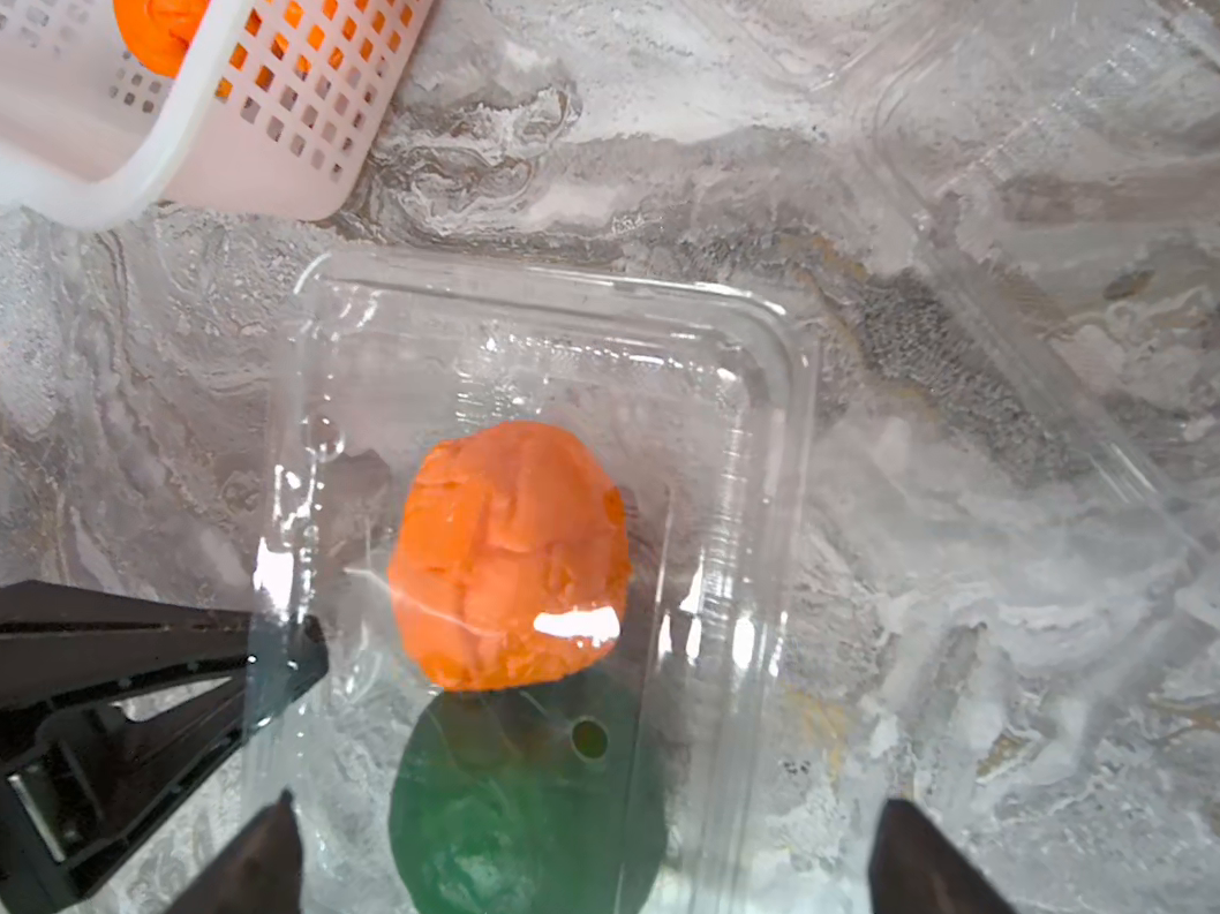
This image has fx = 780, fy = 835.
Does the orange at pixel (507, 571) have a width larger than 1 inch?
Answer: Yes.
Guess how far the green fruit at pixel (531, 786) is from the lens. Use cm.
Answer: 18.8 centimetres.
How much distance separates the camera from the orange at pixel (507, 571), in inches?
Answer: 7.3 inches.
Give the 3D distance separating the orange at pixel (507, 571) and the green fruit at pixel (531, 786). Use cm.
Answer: 4.9 centimetres.
